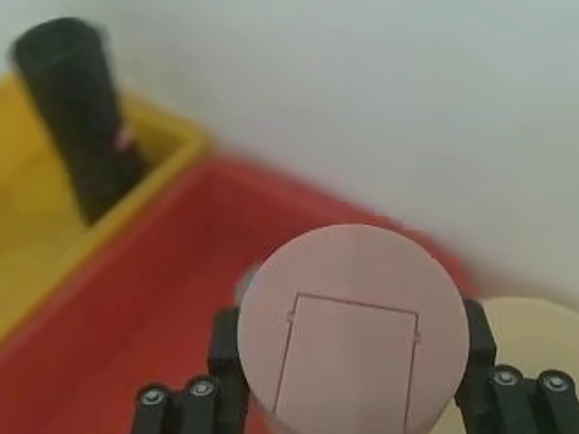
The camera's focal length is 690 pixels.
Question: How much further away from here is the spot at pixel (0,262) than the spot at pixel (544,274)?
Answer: 128 millimetres

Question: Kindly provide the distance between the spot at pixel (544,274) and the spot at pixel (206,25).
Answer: 237 millimetres

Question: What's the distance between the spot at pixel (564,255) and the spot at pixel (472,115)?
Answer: 86 millimetres

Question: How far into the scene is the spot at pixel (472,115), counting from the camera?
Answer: 321 millimetres

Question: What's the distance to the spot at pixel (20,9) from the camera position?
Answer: 517 millimetres

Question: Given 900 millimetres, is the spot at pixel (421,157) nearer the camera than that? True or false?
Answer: true

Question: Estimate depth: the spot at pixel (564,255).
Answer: 339 millimetres

